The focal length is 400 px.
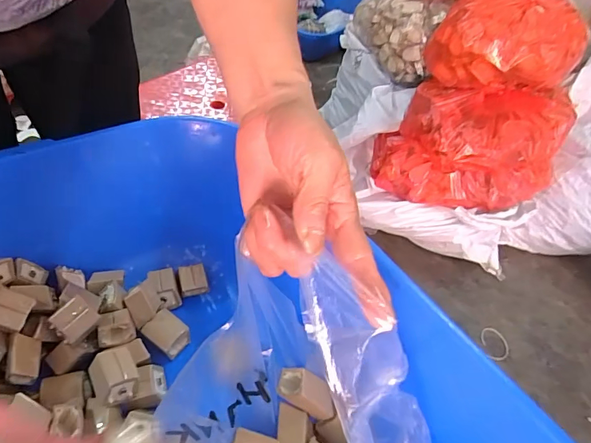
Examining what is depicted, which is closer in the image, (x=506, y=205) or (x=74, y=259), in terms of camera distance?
(x=74, y=259)

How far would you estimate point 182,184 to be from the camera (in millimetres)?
495

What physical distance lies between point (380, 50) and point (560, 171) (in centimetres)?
58.1

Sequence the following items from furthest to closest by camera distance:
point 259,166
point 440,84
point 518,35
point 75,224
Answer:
point 440,84 → point 518,35 → point 75,224 → point 259,166

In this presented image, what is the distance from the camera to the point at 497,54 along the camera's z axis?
3.092 ft

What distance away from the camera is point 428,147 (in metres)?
1.059

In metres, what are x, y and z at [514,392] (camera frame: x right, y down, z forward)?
(0.146, 0.117, 0.293)

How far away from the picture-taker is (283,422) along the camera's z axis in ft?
1.172

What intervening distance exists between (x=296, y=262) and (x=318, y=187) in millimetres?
42

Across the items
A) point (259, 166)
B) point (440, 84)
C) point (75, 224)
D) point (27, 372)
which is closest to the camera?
point (259, 166)

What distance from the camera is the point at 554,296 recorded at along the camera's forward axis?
1.189m

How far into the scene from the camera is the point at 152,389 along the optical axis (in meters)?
0.386

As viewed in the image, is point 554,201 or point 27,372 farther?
point 554,201

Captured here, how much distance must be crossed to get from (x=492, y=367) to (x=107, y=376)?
1.037ft

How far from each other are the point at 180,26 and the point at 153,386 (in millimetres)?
2055

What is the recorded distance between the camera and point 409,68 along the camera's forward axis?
120.5cm

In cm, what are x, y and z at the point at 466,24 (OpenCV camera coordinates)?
(36.9, -43.7, 97.0)

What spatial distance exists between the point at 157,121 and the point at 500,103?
905 mm

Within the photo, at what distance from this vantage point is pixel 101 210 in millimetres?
460

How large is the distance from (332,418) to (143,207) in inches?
12.71

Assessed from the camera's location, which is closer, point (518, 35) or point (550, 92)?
point (518, 35)

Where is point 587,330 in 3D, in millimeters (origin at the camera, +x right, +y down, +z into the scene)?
(728, 279, 1124)

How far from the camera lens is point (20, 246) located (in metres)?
0.407
